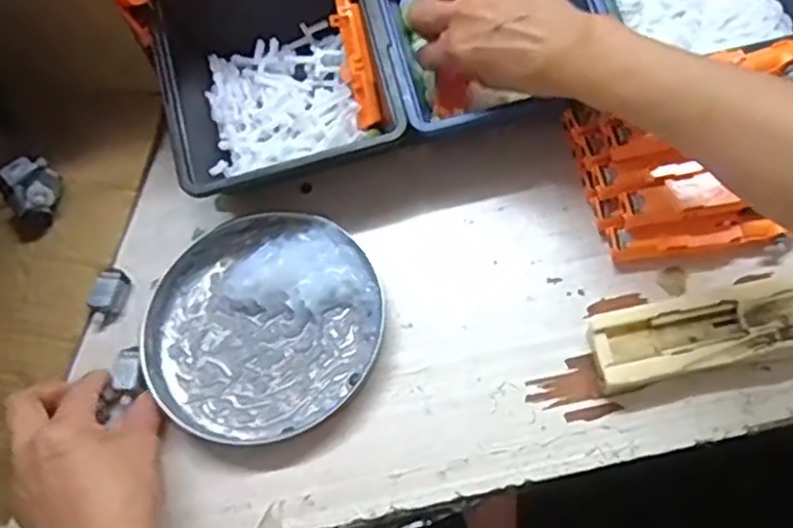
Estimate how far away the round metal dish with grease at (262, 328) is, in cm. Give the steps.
Endpoints: (141, 328), (384, 328)
Physical size ≈ 15.1 cm
Size in pixels = 384 - 141 = 243 px
Focal length ≈ 700 px
Distance = focal length × physical size / size in pixels = 700 × 15.1 / 243 = 43.5 cm
